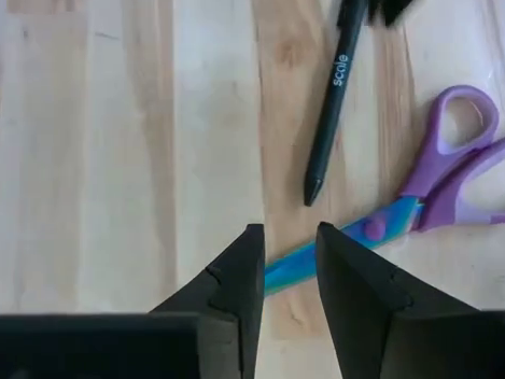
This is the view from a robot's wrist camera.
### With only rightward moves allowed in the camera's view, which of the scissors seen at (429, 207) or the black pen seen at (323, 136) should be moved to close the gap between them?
the black pen

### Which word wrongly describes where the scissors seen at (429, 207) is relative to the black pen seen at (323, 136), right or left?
left

